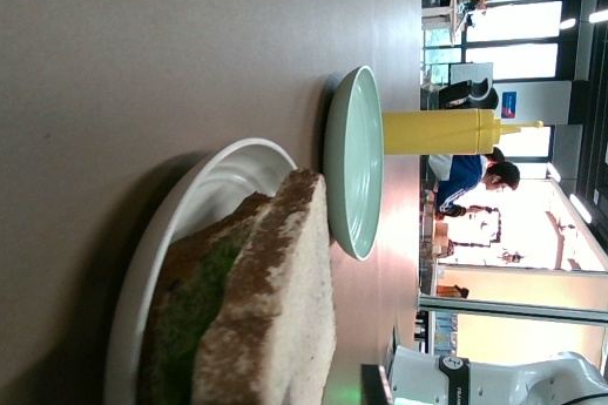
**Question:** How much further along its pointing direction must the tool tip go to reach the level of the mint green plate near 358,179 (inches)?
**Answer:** Looks like 15.0 inches.

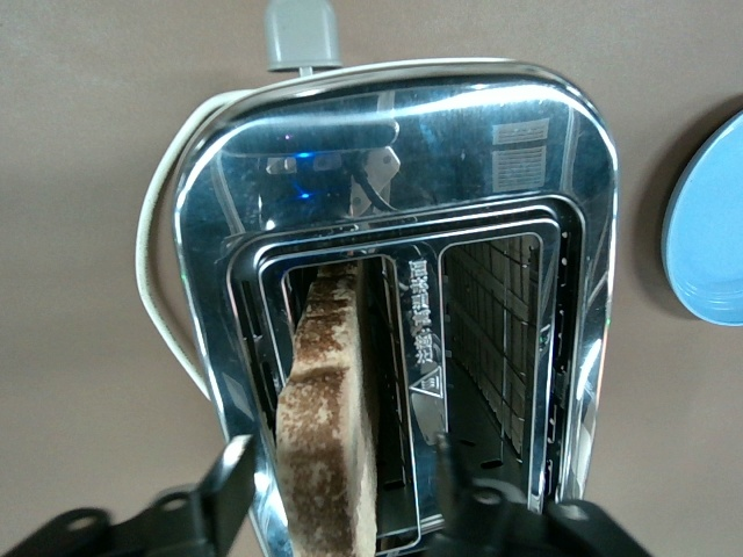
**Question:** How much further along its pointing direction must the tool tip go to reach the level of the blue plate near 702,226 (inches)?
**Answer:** Looks like 8.5 inches.

